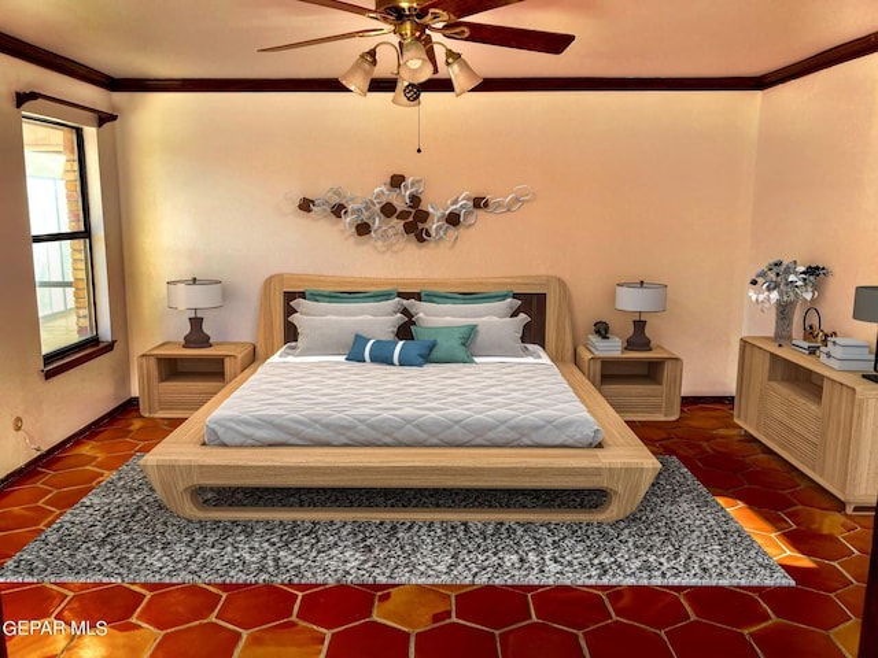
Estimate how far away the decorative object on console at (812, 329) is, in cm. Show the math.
Opposite edges: (818, 308), (800, 351)
Physical size ~ 28.7 cm
Size in the image = sqrt((818 - 800)**2 + (351 - 308)**2) = 47 px
Focal length ~ 730 px
Depth = focal length * physical size / size in the image = 730 * 28.7 / 47 = 445.8 cm
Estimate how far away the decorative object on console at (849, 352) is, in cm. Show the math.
Opposite edges: (818, 352), (873, 357)
Physical size ~ 29.0 cm
Size in the image = sqrt((873 - 818)**2 + (357 - 352)**2) = 55 px
Depth = focal length * physical size / size in the image = 730 * 29.0 / 55 = 384.9 cm
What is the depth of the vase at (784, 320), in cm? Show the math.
Opposite edges: (787, 299), (780, 346)
Physical size ~ 29.0 cm
Size in the image = sqrt((787 - 780)**2 + (346 - 299)**2) = 48 px
Depth = focal length * physical size / size in the image = 730 * 29.0 / 48 = 441.0 cm
